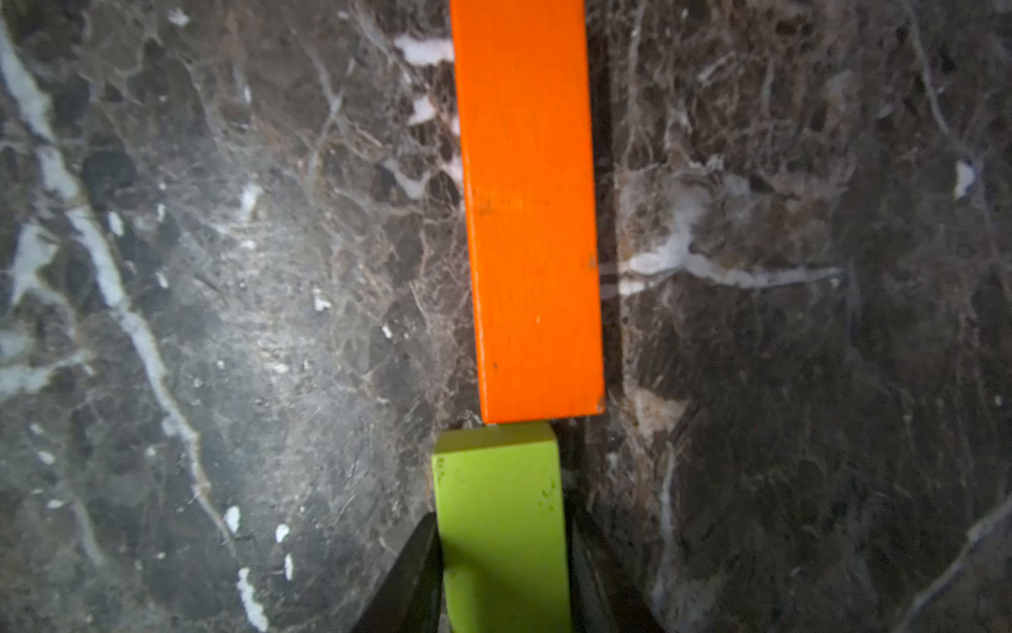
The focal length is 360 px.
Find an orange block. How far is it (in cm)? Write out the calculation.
Pixel: (518, 40)
Opposite edges: (467, 212), (594, 202)
Apparent size = √((594 - 467)² + (212 - 202)²) = 127 px
Real size ≈ 2.8 cm
Distance = focal length · real size / apparent size = 360 · 2.8 / 127 = 7.9 cm
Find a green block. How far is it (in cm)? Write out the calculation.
Pixel: (497, 482)
Opposite edges: (440, 536), (564, 525)
Apparent size = √((564 - 440)² + (536 - 525)²) = 124 px
Real size ≈ 2.9 cm
Distance = focal length · real size / apparent size = 360 · 2.9 / 124 = 8.4 cm
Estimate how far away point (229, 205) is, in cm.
9.0
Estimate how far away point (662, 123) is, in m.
0.092
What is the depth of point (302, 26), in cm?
8.7
